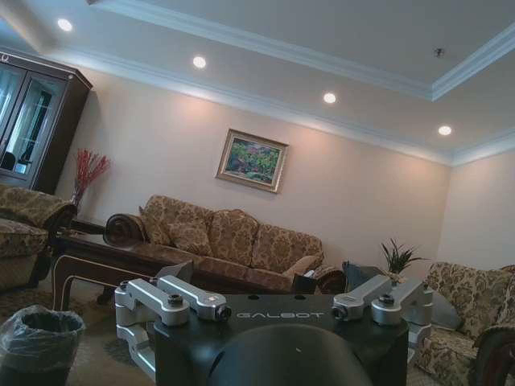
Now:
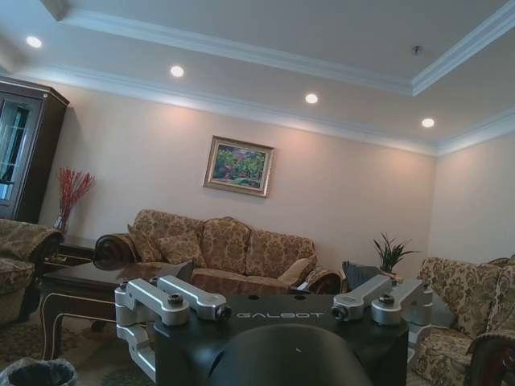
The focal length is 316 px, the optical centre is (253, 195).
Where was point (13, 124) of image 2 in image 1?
[36, 104]
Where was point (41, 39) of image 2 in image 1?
[72, 22]
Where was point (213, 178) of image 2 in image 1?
[226, 170]
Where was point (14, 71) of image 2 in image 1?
[43, 53]
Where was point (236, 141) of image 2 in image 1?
[251, 136]
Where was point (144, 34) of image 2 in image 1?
[171, 22]
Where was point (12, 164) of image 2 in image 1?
[33, 141]
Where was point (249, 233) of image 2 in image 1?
[257, 227]
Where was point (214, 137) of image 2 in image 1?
[230, 130]
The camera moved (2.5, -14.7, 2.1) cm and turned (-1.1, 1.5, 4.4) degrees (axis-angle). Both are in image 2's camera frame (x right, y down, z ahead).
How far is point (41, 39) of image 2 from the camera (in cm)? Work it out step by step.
Match in image 1: (72, 22)
Lens distortion: small
With the camera's turn undone = (72, 22) rotated by (1.1, -1.5, -4.4) degrees = (45, 26)
Disparity in y = 26 - 39 = -13 px
Pixels from centre = 26 - 195 = -169 px
Depth = (focal length * move down - pixels from centre * move ahead) / disparity = (316 * (-14.7) - (-169) * 2.1) / (-13) = (-4645.2 - (-354.9)) / (-13) = -4290.3 / (-13) = 330.0 cm
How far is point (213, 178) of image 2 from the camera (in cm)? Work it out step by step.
Match in image 1: (226, 170)
Lens distortion: small
With the camera's turn undone = (226, 170) rotated by (1.1, -1.5, -4.4) degrees = (216, 166)
Disparity in y = 166 - 178 = -12 px
Pixels from centre = 166 - 195 = -29 px
Depth = (focal length * move down - pixels from centre * move ahead) / disparity = (316 * (-14.7) - (-29) * 2.1) / (-12) = (-4645.2 - (-60.9)) / (-12) = -4584.3 / (-12) = 382.0 cm
